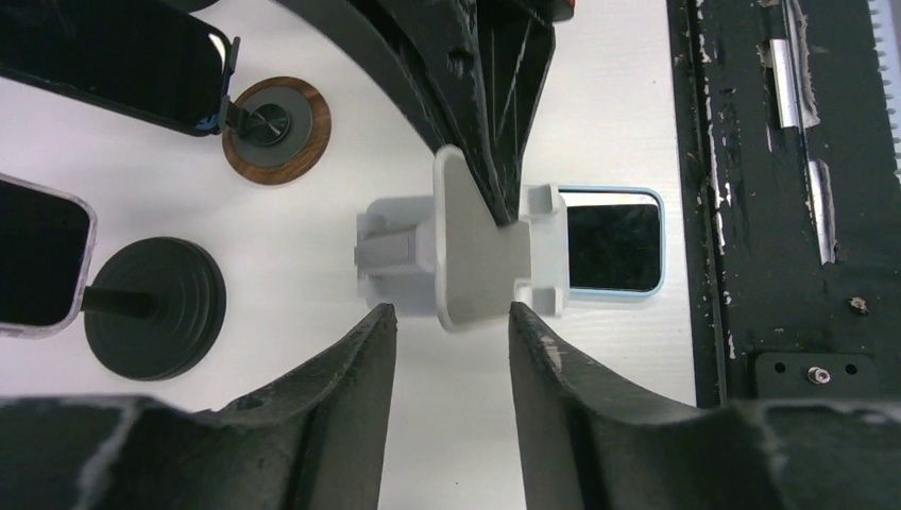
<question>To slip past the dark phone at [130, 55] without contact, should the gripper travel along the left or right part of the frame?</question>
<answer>right</answer>
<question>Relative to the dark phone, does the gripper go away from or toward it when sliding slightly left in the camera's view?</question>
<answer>toward</answer>
